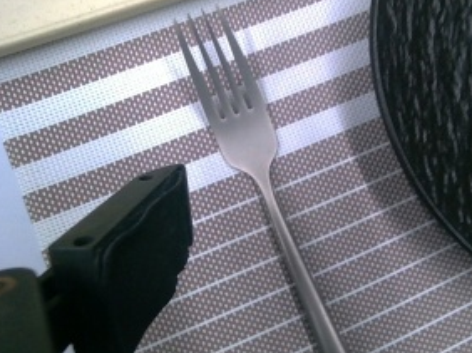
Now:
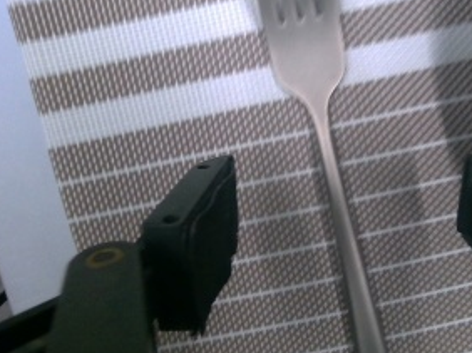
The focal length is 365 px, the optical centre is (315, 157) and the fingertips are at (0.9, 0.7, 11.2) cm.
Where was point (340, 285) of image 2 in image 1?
[306, 320]
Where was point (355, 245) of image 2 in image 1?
[311, 281]
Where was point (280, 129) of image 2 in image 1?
[235, 199]
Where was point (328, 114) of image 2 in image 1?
[271, 180]
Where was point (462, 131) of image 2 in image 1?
[378, 174]
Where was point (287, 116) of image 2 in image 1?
[238, 188]
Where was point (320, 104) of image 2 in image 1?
[263, 173]
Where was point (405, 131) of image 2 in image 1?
[334, 182]
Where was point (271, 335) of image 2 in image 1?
out of view
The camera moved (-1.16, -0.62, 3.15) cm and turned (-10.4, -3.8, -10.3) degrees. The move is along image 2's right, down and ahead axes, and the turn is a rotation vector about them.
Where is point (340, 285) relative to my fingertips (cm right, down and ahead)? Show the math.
Same point in image 1: (306, 320)
Lens distortion: small
Without the rotation = (306, 320) rotated by (10.4, 3.8, 10.3) degrees = (308, 244)
Parallax in y = 244 - 285 = -41 px
Pixels from centre = 244 - 157 = 87 px
Depth = (focal length * move down - pixels from centre * move ahead) / parallax = (365 * (-0.62) - 87 * 3.15) / (-41) = (-226.3 - 274.05) / (-41) = -500.35 / (-41) = 12.2 cm
Right of the camera = (x - centre x) * depth / focal length = (340 - 315) * 12.2 / 365 = 0.8 cm
Down from the camera = (y - centre y) * depth / focal length = (285 - 157) * 12.2 / 365 = 4.3 cm
Offset = (right, down, depth) - fingertips = (0.8, 4.3, 12.2) - (0.9, 0.7, 11.2) = (-0.1, 3.6, 1.0) cm
Between the fingers? no
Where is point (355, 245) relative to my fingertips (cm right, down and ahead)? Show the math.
Same point in image 1: (311, 281)
Lens distortion: small
Without the rotation = (311, 281) rotated by (10.4, 3.8, 10.3) degrees = (319, 211)
Parallax in x = 319 - 355 = -36 px
Pixels from centre = 319 - 315 = 4 px
Depth = (focal length * move right - pixels from centre * move ahead) / parallax = (365 * (-1.16) - 4 * 3.15) / (-36) = (-423.4 - 12.6) / (-36) = -436 / (-36) = 12.1 cm
Right of the camera = (x - centre x) * depth / focal length = (355 - 315) * 12.1 / 365 = 1.3 cm
Down from the camera = (y - centre y) * depth / focal length = (245 - 157) * 12.1 / 365 = 2.9 cm
Offset = (right, down, depth) - fingertips = (1.3, 2.9, 12.1) - (0.9, 0.7, 11.2) = (0.4, 2.2, 0.9) cm
Between the fingers? no
